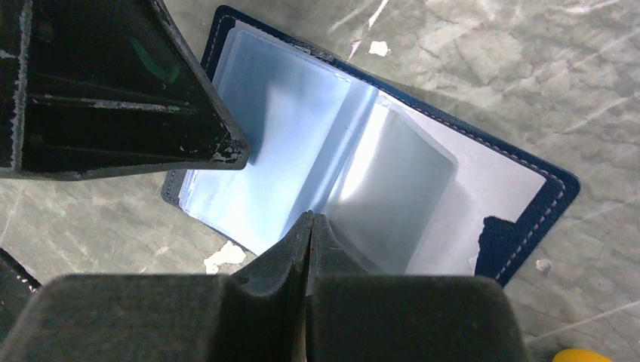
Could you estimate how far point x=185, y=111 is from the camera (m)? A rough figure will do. 0.12m
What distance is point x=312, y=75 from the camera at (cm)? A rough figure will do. 14cm
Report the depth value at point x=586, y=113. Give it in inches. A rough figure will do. 5in
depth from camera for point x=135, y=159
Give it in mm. 112mm
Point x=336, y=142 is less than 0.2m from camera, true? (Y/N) Y
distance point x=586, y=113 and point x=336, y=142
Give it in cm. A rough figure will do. 9cm
